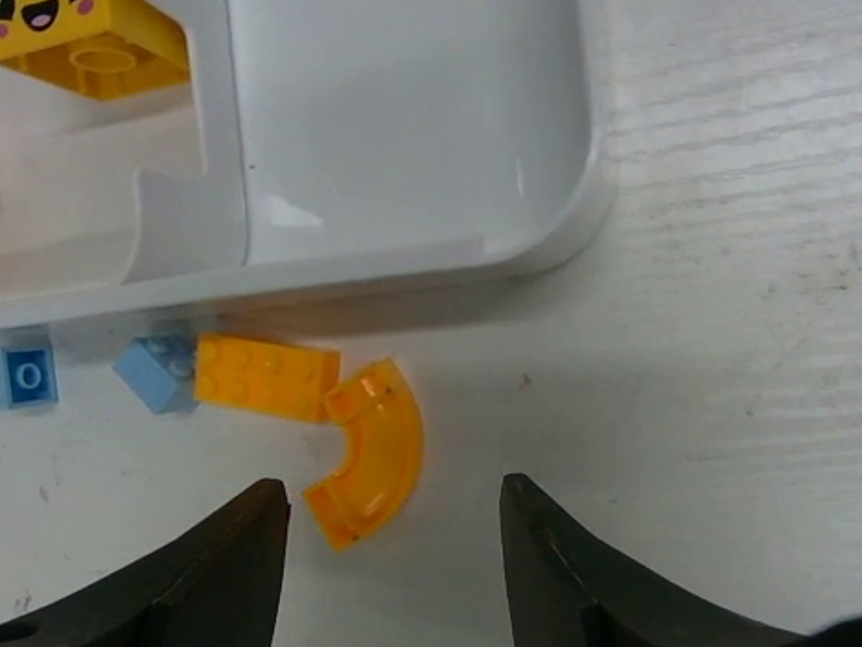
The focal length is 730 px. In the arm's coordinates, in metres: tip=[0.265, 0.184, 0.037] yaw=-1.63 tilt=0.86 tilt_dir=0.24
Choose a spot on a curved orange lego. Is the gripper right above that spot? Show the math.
Curved orange lego: at (363, 494)
Spot straight below the gripper: (408, 483)
Gap right in the picture: about -0.010 m
Gap up in the picture: about -0.004 m
Picture right, in the arm's axes = (cos(yaw), sin(yaw)) = (cos(-1.63), sin(-1.63)) = (-0.059, -0.998)
Picture up, in the arm's axes = (-sin(yaw), cos(yaw)) = (0.998, -0.059)
Move = gap right * picture right + gap up * picture up = -0.010 * (-0.059, -0.998) + (-0.004) * (0.998, -0.059) = (-0.003, 0.010) m
Target = tip + move = (0.265, 0.184) + (-0.003, 0.010) = (0.262, 0.194) m
Length of the move = sqrt((-0.003)^2 + 0.010^2) = 0.010 m
Lined up (within 0.02 m)? 0.010 < 0.02, so yes
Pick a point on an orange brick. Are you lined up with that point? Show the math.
Orange brick: at (269, 378)
Spot straight below the gripper: (408, 483)
Gap right in the picture: about -0.030 m
Gap up in the picture: about 0.022 m
Picture right, in the arm's axes = (cos(yaw), sin(yaw)) = (cos(-1.63), sin(-1.63)) = (-0.059, -0.998)
Picture up, in the arm's axes = (-sin(yaw), cos(yaw)) = (0.998, -0.059)
Move = gap right * picture right + gap up * picture up = -0.030 * (-0.059, -0.998) + 0.022 * (0.998, -0.059) = (0.024, 0.029) m
Target = tip + move = (0.265, 0.184) + (0.024, 0.029) = (0.289, 0.213) m
Length of the move = sqrt(0.024^2 + 0.029^2) = 0.038 m
Lined up (within 0.02 m)? 0.038 >= 0.02, so no
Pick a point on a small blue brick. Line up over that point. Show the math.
Small blue brick: at (153, 365)
Spot straight below the gripper: (408, 483)
Gap right in the picture: about -0.058 m
Gap up in the picture: about 0.026 m
Picture right, in the arm's axes = (cos(yaw), sin(yaw)) = (cos(-1.63), sin(-1.63)) = (-0.059, -0.998)
Picture up, in the arm's axes = (-sin(yaw), cos(yaw)) = (0.998, -0.059)
Move = gap right * picture right + gap up * picture up = -0.058 * (-0.059, -0.998) + 0.026 * (0.998, -0.059) = (0.029, 0.056) m
Target = tip + move = (0.265, 0.184) + (0.029, 0.056) = (0.294, 0.240) m
Length of the move = sqrt(0.029^2 + 0.056^2) = 0.063 m
Lined up before the move (within 0.02 m)? 0.063 >= 0.02, so no
